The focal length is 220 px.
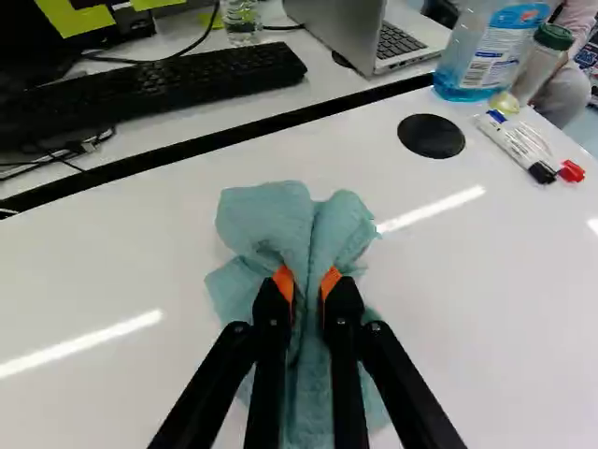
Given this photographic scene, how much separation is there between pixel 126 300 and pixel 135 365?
59 millimetres

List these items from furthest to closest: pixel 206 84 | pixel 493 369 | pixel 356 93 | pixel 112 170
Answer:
pixel 356 93 → pixel 206 84 → pixel 112 170 → pixel 493 369

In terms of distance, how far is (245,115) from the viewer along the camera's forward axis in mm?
326

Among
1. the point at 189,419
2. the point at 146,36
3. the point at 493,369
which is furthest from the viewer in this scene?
the point at 146,36

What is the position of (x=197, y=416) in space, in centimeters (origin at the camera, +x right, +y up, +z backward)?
(-4.2, -7.0, -8.4)

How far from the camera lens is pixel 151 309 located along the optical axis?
0.20 m

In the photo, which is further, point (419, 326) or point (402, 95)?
point (402, 95)

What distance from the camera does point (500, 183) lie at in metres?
0.27

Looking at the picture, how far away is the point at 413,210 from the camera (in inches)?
9.89

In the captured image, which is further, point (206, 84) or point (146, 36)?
point (146, 36)

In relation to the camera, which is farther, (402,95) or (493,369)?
(402,95)

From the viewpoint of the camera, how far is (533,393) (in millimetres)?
171

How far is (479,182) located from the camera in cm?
26.9

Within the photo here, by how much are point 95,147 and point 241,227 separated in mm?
287

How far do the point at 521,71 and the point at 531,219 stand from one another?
215mm

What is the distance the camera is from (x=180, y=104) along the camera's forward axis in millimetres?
321

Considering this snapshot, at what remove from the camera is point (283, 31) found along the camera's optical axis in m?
0.44

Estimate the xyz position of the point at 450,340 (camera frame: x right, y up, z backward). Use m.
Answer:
(0.124, -0.092, -0.190)

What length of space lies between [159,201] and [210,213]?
0.217 ft

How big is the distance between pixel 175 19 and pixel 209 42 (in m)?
0.17

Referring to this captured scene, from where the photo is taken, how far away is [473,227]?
241 mm

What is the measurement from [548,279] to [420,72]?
0.35 metres

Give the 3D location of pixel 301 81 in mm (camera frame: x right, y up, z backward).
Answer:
(-9, 246, -361)
